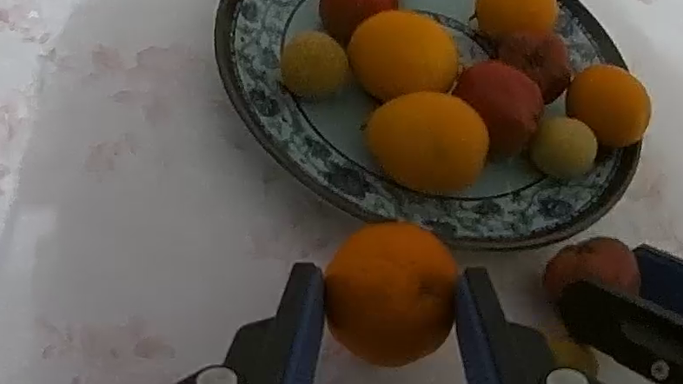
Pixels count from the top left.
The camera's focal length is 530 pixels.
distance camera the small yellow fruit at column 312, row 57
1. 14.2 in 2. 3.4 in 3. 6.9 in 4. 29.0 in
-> 3
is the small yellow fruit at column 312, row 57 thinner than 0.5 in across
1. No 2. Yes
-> 1
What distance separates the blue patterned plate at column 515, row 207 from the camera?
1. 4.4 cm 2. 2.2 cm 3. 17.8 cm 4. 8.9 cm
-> 3
